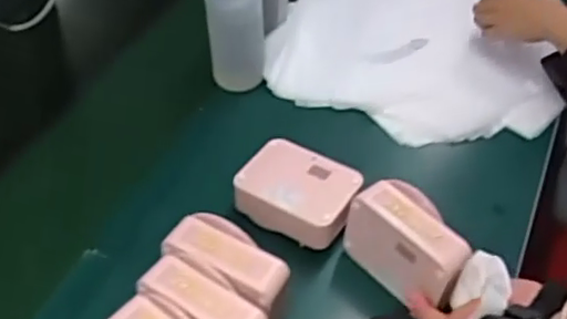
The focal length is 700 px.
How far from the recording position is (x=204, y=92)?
1408 millimetres

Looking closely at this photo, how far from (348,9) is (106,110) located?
1.824 ft

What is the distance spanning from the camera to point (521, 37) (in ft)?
3.25

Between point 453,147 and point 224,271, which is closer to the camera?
point 224,271

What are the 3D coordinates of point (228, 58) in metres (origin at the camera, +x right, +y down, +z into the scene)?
(-0.074, -0.136, 0.934)

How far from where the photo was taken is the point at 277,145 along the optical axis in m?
0.82

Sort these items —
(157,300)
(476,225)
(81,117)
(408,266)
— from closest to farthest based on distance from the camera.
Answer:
(157,300) < (408,266) < (476,225) < (81,117)

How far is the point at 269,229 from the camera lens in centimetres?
80.2

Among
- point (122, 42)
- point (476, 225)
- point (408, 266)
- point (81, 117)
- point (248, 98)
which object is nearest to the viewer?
point (408, 266)

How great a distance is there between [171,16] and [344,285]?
2.121 ft

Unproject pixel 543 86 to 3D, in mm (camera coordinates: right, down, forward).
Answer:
(345, -97, 954)

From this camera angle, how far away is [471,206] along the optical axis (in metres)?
0.87

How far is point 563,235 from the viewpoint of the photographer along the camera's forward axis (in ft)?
4.01

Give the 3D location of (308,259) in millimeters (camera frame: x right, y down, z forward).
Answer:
(27, 112, 790)

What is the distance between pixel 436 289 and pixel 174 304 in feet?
0.84

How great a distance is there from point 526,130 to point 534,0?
0.18 meters

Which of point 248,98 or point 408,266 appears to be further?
point 248,98

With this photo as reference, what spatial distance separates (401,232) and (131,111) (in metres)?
0.85

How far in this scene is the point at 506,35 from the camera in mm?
994

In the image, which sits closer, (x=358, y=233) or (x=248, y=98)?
(x=358, y=233)

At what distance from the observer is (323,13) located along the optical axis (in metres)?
1.12

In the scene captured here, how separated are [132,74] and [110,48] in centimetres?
8.6

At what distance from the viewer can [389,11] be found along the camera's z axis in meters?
1.18
